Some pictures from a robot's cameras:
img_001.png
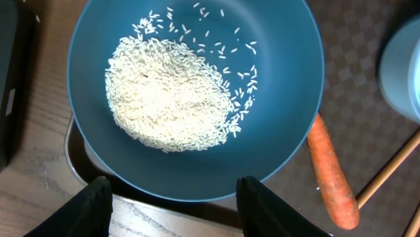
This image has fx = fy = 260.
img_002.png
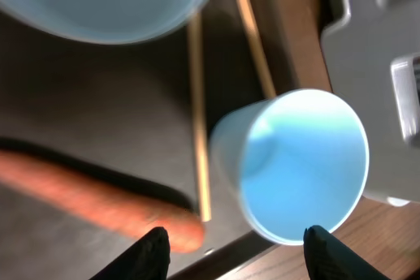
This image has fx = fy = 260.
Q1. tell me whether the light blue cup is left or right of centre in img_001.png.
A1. right

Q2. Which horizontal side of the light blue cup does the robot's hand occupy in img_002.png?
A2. left

